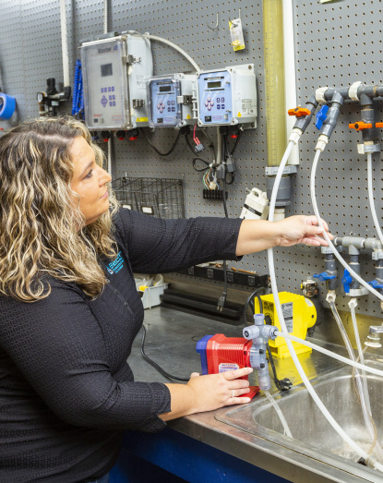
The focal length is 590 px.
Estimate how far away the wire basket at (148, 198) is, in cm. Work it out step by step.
Edge pixels: (115, 196), (184, 199)
Real size ≈ 29.4 cm
Size in pixels = √((184 - 115)² + (199 - 196)²) = 69 px
Distance from the camera = focal length × real size / size in pixels = 590 × 29.4 / 69 = 251.4 cm
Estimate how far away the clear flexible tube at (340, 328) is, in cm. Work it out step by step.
Edge pixels: (329, 296), (353, 360)
Real size ≈ 21.2 cm
Size in pixels = √((353 - 329)² + (360 - 296)²) = 68 px
Distance from the camera = focal length × real size / size in pixels = 590 × 21.2 / 68 = 183.9 cm
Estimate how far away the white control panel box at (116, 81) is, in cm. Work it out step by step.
Edge pixels: (117, 34), (117, 130)
Real size ≈ 39.8 cm
Size in pixels = 130 - 34 = 96 px
Distance from the camera = focal length × real size / size in pixels = 590 × 39.8 / 96 = 244.6 cm
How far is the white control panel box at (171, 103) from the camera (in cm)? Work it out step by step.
Edge pixels: (174, 73), (174, 128)
Real size ≈ 20.4 cm
Size in pixels = 128 - 73 = 55 px
Distance from the camera = focal length × real size / size in pixels = 590 × 20.4 / 55 = 218.8 cm
